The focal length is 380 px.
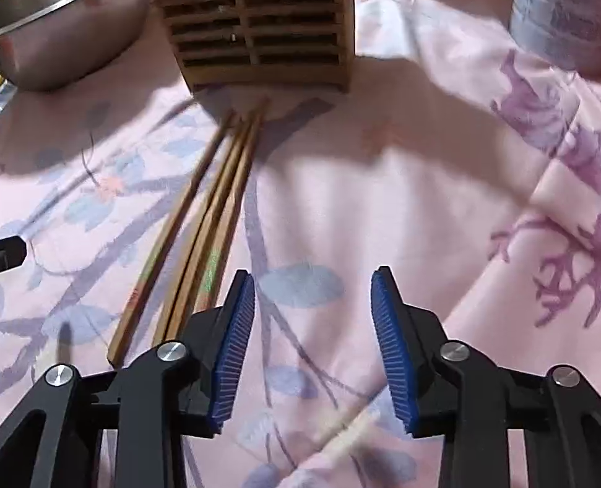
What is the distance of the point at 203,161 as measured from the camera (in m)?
0.256

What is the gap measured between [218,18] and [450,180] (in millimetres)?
200

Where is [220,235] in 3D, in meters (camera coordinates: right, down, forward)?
(-0.047, -0.005, 0.224)

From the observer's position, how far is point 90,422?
70mm

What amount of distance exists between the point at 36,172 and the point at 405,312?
0.340 meters

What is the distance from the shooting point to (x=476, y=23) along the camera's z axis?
11.96 inches

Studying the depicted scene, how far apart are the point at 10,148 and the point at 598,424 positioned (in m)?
0.476

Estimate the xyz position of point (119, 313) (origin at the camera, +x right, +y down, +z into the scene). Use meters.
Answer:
(-0.107, 0.045, 0.208)

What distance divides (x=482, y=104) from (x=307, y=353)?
0.215m

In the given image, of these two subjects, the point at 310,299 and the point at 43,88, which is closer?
the point at 310,299

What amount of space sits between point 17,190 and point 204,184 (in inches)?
7.93

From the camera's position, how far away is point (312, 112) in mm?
267

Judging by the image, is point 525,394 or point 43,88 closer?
point 525,394

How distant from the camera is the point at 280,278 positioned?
0.206 meters

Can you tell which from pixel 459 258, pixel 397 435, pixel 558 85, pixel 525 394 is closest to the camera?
pixel 525 394

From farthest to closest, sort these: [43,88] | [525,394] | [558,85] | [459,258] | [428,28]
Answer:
[43,88] > [428,28] > [558,85] > [459,258] > [525,394]

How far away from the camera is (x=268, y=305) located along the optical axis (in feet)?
0.654

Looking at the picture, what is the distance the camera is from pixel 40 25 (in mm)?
251

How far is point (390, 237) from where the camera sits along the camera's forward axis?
0.680ft

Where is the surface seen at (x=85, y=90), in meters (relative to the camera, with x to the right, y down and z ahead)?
(-0.236, -0.156, 0.341)

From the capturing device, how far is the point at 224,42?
0.840 ft

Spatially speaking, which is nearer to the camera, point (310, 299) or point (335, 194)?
point (310, 299)

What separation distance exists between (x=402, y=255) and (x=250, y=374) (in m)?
0.101
